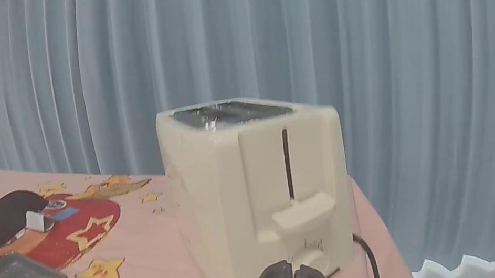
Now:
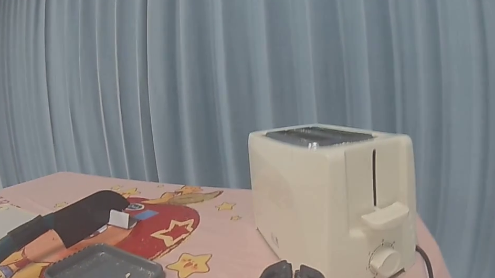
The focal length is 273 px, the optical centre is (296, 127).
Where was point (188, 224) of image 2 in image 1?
[106, 222]
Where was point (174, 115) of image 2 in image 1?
[109, 99]
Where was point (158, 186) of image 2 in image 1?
[85, 178]
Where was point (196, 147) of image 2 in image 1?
[135, 131]
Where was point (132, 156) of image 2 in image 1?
[70, 148]
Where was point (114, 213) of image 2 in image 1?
[30, 215]
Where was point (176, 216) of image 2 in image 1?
[96, 213]
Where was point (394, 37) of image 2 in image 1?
[338, 3]
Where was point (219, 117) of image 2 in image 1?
[156, 98]
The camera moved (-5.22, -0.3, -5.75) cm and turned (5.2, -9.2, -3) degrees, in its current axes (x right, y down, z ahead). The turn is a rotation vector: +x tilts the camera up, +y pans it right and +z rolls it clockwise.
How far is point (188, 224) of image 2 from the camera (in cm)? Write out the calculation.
Match in image 1: (106, 222)
Lens distortion: too large to triangulate
Estimated depth ≈ 44.2 cm
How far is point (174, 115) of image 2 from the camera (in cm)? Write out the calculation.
Match in image 1: (109, 99)
Lens distortion: too large to triangulate
Estimated depth ≈ 125.3 cm
